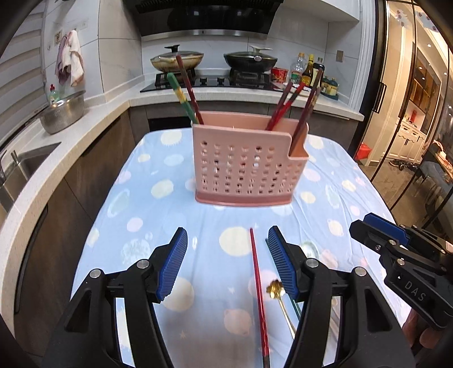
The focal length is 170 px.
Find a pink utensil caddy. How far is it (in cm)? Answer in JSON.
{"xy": [244, 165], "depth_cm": 25.8}
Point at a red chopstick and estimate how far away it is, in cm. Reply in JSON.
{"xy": [263, 329], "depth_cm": 15.9}
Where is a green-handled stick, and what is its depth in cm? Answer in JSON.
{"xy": [170, 77], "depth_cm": 16.0}
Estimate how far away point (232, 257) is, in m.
0.239
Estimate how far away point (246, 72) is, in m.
0.877
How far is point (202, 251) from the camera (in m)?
0.242
